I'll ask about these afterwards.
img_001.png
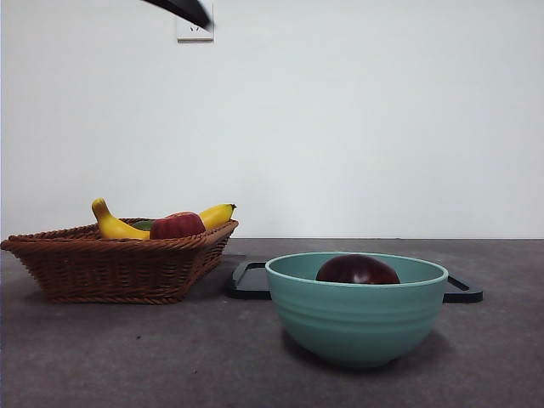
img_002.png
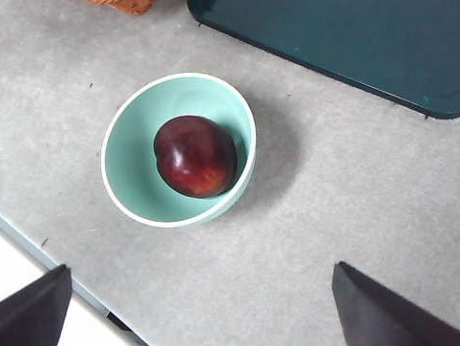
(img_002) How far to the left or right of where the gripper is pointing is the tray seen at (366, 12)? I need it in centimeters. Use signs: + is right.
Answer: 13
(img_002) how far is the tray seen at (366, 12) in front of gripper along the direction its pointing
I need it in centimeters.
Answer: 27
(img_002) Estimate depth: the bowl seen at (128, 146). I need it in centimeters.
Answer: 35
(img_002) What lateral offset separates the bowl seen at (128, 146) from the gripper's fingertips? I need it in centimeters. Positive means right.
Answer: -6
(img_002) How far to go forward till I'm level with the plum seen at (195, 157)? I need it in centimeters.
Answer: 18
